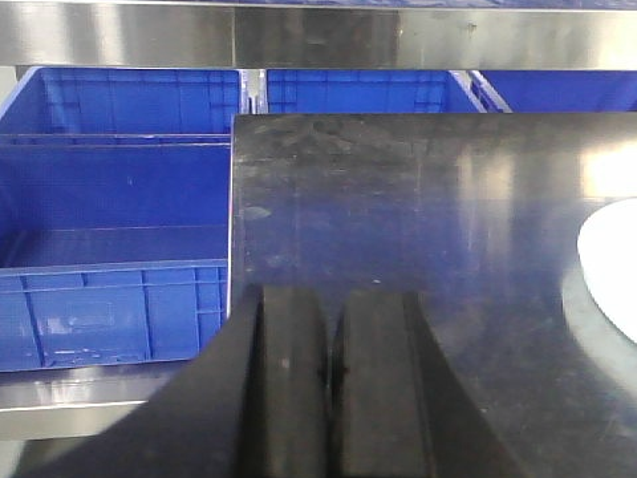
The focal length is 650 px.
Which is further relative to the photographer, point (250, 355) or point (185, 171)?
point (185, 171)

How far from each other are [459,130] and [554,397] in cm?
30.3

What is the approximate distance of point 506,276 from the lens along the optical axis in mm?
430

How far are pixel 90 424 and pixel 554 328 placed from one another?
642mm

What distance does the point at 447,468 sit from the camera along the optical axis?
0.073 meters

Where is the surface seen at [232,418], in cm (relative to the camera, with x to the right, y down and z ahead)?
(-1.0, 2.1, 7.7)

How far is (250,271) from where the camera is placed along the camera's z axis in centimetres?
41.9

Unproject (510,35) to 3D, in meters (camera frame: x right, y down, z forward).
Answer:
(0.177, -0.188, 0.594)

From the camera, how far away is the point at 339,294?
1.337 ft

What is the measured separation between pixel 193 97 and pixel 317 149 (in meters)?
0.857

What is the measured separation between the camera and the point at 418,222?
475mm

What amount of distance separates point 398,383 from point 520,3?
0.589 metres

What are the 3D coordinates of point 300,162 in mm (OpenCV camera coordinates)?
(-16, -63, 538)

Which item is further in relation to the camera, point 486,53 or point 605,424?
point 486,53

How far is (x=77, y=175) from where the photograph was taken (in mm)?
1026

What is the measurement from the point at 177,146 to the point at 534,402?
2.591ft

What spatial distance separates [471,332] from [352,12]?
12.30 inches

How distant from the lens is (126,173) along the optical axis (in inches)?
40.82

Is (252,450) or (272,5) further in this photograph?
(272,5)

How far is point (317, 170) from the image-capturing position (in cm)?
52.7

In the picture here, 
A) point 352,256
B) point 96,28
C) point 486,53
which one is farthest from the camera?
point 486,53

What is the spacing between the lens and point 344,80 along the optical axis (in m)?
1.134

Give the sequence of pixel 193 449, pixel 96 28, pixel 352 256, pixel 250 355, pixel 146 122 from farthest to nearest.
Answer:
pixel 146 122 → pixel 96 28 → pixel 352 256 → pixel 250 355 → pixel 193 449
